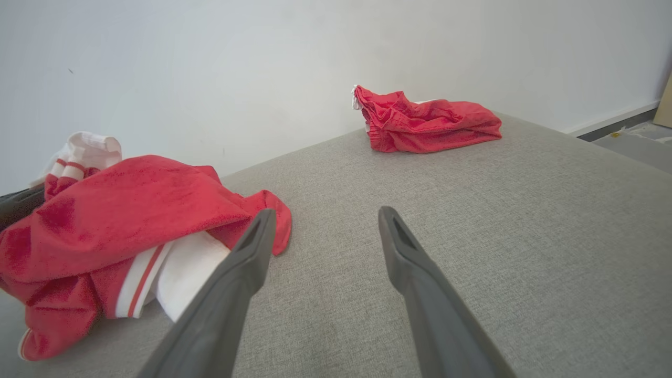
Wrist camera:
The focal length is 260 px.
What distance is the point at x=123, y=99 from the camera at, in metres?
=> 0.492 m
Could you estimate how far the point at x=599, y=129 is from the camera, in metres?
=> 0.725 m
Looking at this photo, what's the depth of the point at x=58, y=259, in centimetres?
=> 15.3 cm
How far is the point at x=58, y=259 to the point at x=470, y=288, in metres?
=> 0.265 m
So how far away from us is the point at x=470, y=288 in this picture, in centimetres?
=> 16.5 cm
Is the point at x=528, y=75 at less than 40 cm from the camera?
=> no
